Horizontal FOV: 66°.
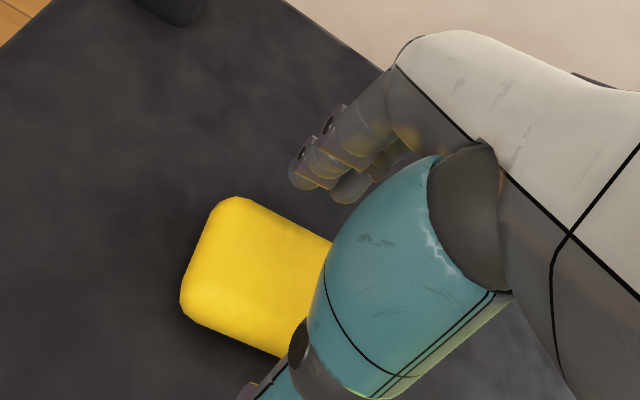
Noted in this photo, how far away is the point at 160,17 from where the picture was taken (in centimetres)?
31.5

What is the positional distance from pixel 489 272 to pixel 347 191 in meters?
0.164

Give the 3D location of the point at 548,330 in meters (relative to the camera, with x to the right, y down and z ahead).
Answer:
(0.037, 0.021, 0.081)

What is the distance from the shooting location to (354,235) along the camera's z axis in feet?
0.356

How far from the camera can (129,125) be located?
0.883 ft

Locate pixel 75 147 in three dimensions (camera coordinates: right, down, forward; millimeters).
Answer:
(-122, -26, 247)

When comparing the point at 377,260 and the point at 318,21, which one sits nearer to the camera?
the point at 377,260

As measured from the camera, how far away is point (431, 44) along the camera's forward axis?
0.446ft

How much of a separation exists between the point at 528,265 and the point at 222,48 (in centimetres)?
29.3

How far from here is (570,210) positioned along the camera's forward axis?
77 millimetres

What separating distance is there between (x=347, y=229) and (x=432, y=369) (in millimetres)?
225

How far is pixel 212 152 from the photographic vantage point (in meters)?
0.290

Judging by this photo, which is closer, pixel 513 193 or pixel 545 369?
pixel 513 193

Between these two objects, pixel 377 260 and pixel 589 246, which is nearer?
pixel 589 246

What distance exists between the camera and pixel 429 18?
1556 mm

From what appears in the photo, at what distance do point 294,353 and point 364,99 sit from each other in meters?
0.092

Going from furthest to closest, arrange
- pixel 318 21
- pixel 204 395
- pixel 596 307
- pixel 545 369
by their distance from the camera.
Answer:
pixel 318 21, pixel 545 369, pixel 204 395, pixel 596 307

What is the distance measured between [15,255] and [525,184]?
21.0 cm

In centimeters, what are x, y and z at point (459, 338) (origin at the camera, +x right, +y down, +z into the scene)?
(3.0, 3.0, 10.7)

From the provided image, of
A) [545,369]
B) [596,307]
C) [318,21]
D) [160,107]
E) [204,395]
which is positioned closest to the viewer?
[596,307]

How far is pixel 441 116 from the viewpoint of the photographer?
0.375ft

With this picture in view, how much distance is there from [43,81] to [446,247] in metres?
0.239

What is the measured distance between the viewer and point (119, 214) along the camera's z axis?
0.244m
